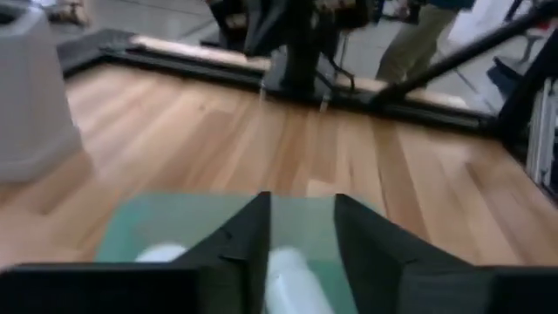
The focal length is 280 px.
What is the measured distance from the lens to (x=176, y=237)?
20.6 centimetres

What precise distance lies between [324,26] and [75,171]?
0.311 meters

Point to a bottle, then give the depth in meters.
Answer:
(292, 279), 0.190 meters

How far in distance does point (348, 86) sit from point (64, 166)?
446mm

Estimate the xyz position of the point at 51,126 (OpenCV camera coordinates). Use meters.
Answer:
(-0.234, -0.033, 0.284)

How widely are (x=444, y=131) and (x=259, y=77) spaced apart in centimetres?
34.4

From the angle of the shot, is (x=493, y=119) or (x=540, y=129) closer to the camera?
(x=540, y=129)

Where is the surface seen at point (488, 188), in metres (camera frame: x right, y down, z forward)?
(0.276, 0.039, 0.371)

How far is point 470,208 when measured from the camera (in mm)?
335

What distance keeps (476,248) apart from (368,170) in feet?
0.462

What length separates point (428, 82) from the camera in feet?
1.473

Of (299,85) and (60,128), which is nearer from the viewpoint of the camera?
(60,128)

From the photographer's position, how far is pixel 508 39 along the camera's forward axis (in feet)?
1.326

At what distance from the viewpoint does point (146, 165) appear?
32.3 cm

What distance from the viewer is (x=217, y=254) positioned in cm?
6.1

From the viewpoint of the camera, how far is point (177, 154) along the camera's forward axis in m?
0.344

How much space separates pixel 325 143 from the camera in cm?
40.7

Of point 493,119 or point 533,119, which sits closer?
point 533,119
